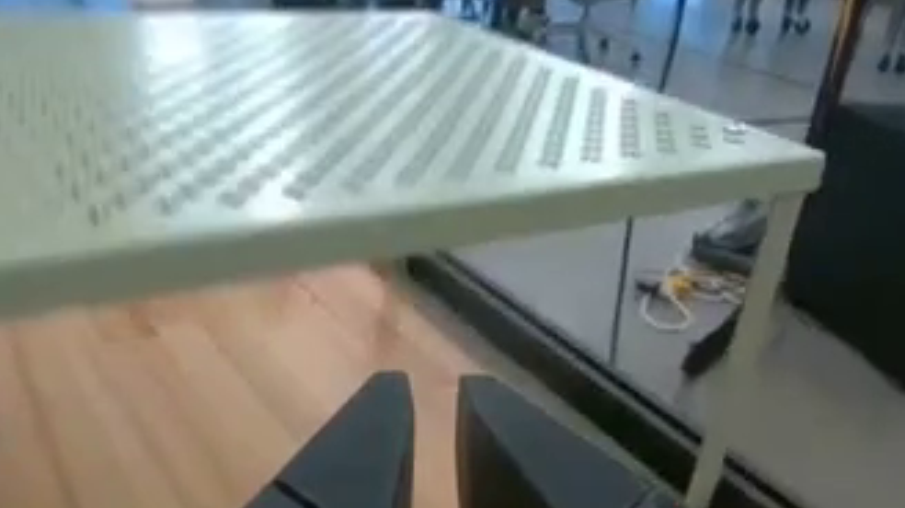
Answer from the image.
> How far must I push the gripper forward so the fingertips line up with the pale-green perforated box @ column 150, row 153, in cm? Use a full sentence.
Only counting the approach direction, the pale-green perforated box @ column 150, row 153 is forward of the fingertip plane by 13.0 centimetres.
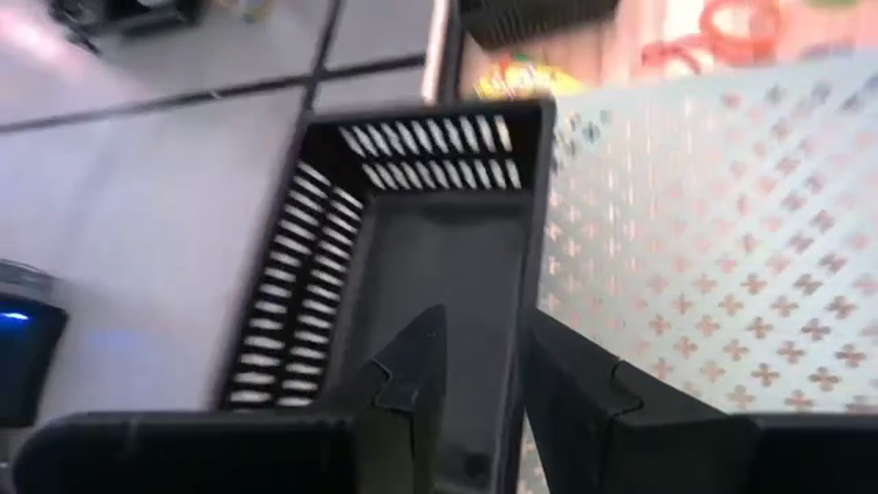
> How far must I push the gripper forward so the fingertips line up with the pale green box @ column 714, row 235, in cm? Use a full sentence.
Only counting the approach direction, the pale green box @ column 714, row 235 is forward of the fingertip plane by 6.5 centimetres.
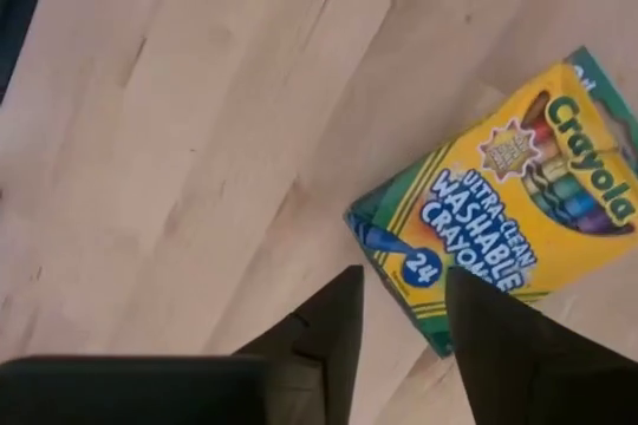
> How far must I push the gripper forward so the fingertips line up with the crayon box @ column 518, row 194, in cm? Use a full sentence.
Only counting the approach direction, the crayon box @ column 518, row 194 is forward of the fingertip plane by 4.0 centimetres.
